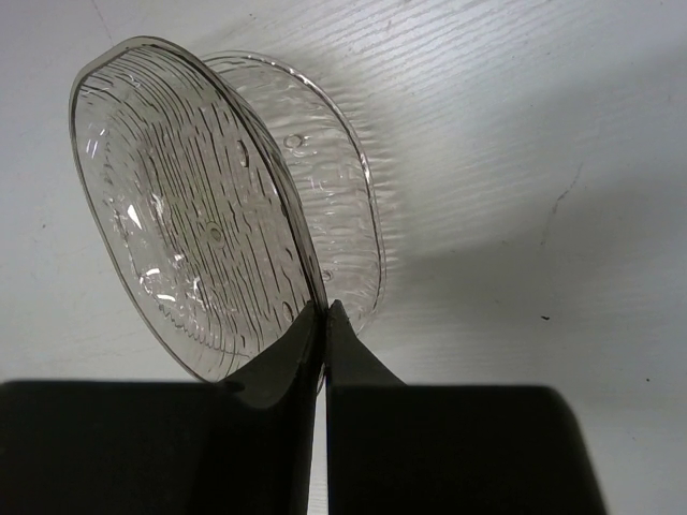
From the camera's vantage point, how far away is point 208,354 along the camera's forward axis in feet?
0.663

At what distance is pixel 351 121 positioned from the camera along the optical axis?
172 mm

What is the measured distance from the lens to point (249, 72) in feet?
0.585

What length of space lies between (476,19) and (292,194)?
96 millimetres

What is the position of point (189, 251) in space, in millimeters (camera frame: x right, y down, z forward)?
(-71, -6, 192)

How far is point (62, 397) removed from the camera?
1.30 inches

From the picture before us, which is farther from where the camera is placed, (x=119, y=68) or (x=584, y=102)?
(x=119, y=68)

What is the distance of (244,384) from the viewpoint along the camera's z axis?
0.251ft

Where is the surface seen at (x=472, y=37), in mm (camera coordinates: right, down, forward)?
(45, -79, 145)

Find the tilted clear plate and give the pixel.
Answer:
[194,225]

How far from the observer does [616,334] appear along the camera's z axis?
0.545 ft

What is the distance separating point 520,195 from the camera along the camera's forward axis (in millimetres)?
159

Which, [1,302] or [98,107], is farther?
[1,302]

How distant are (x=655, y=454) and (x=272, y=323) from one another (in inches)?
6.92

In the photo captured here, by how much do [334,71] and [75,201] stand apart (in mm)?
188

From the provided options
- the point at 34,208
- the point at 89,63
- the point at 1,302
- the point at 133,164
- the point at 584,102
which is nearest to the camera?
the point at 584,102

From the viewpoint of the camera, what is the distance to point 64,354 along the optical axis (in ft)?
1.097

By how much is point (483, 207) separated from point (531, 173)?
22 mm
